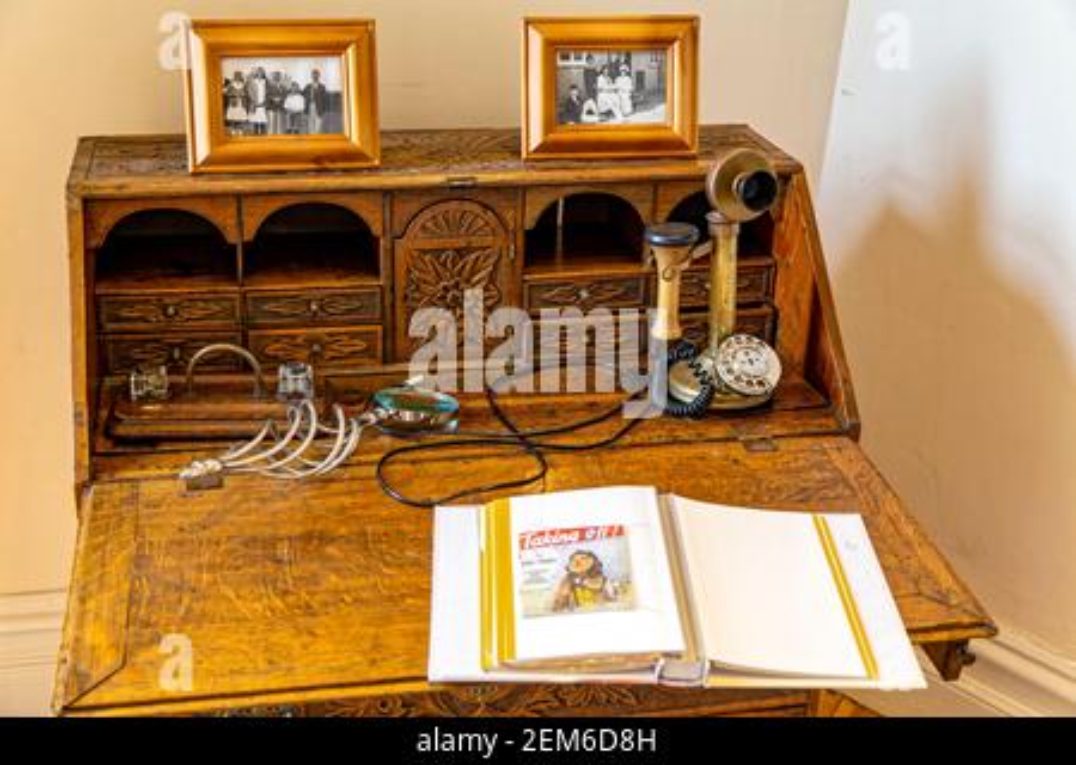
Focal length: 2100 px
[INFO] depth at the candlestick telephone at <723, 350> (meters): 2.42
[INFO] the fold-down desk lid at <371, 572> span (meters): 0.83
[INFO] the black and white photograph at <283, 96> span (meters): 0.13
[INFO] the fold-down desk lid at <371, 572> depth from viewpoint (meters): 2.10
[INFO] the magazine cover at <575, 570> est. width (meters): 0.11
